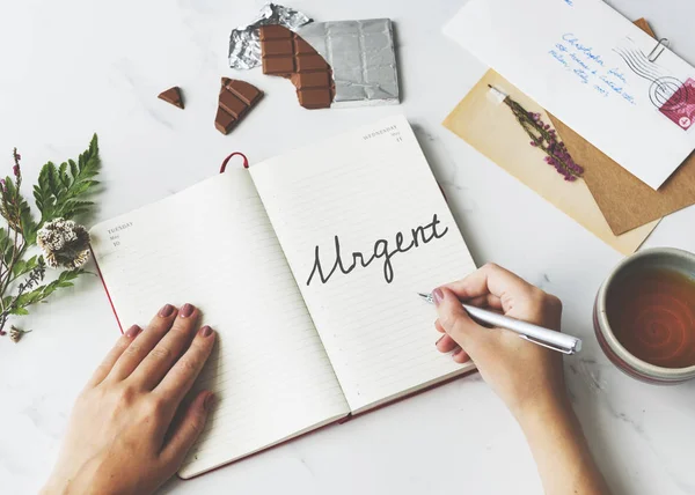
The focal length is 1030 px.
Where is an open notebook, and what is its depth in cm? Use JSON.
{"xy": [297, 282], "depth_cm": 83.2}
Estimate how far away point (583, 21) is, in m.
0.90
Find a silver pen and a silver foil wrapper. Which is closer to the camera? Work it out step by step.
Silver pen: pixel (521, 329), depth ≈ 75.1 cm
Silver foil wrapper: pixel (358, 59), depth ≈ 88.7 cm
Comparison: 75.1 < 88.7
Closer to the camera: silver pen
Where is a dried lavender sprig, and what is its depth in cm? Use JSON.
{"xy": [546, 141], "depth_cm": 87.8}
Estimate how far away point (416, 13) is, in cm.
91.0
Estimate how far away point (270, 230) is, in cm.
83.9
